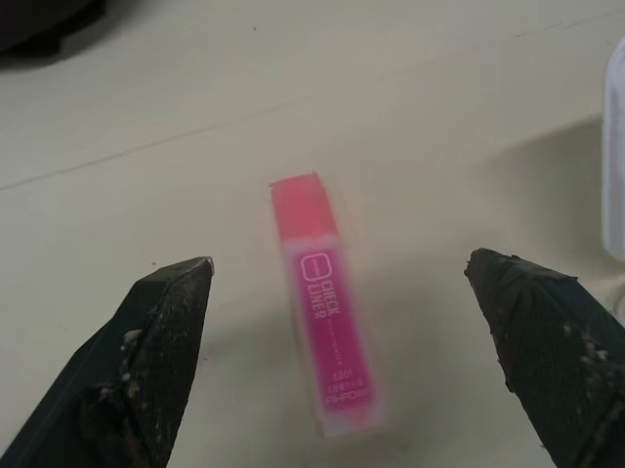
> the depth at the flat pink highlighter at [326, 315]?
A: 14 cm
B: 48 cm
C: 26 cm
A
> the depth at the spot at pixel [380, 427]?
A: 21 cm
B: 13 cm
B
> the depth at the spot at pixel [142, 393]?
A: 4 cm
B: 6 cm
B
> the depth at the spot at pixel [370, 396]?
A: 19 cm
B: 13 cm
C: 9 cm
B
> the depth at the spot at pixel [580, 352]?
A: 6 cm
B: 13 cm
A
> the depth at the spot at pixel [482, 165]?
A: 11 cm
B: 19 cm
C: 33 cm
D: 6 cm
B
